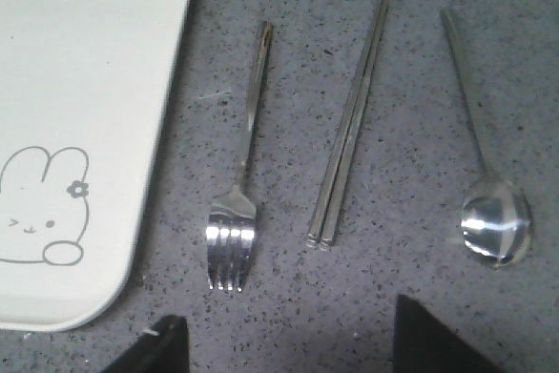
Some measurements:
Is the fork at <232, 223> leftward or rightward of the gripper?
Aligning the TCP with the fork at <232, 223> requires a shift to the left.
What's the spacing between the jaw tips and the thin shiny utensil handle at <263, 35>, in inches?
The distance separating the thin shiny utensil handle at <263, 35> from the fingertips is 9.7 inches.
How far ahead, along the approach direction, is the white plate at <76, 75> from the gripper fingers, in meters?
In the pointing direction, the distance still to close between the jaws and the white plate at <76, 75> is 0.208 meters.
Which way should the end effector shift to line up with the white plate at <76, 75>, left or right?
The white plate at <76, 75> lies to the gripper's left.
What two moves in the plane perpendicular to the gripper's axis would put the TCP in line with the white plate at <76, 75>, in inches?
To line the gripper up with the white plate at <76, 75> in its own frame, it should move 5.3 inches to the left and 2.0 inches up.
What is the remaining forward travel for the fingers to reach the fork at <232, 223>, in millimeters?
In the gripper's forward direction, the gap from the tips to the fork at <232, 223> measures 132 millimeters.
